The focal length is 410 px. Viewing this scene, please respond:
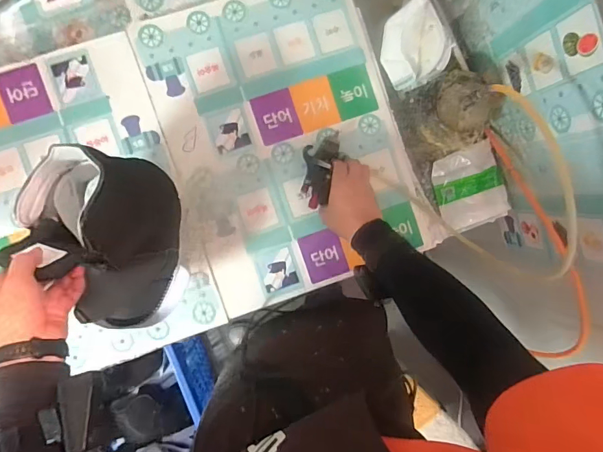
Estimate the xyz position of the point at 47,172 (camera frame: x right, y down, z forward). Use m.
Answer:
(-0.322, -0.068, 0.553)

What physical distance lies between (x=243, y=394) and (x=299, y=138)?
43.7cm

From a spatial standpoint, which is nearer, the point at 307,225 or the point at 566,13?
the point at 566,13

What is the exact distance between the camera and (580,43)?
0.470 metres

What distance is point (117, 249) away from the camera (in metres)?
0.535

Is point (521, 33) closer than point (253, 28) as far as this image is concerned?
Yes

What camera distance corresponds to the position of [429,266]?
0.584m

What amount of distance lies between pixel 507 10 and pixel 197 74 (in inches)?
19.94

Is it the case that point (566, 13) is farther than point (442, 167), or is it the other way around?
point (442, 167)

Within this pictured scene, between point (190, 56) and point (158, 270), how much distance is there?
1.260ft

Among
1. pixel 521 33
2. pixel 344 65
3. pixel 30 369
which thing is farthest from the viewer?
pixel 344 65

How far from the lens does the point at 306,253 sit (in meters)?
0.745

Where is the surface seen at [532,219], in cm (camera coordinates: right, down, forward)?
(40.9, -1.2, 70.0)

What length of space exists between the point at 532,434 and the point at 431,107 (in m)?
0.481

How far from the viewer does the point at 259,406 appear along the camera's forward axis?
46.5cm

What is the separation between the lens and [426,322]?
596mm

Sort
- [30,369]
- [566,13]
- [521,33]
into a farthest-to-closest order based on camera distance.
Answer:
[521,33], [566,13], [30,369]

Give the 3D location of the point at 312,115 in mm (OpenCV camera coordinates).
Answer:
(21, -198, 740)

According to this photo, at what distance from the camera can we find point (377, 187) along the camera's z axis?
2.442 feet

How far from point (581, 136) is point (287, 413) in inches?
19.94

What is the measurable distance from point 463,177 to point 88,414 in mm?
654

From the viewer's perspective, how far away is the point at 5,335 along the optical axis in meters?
0.429

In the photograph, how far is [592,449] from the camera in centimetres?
25.9
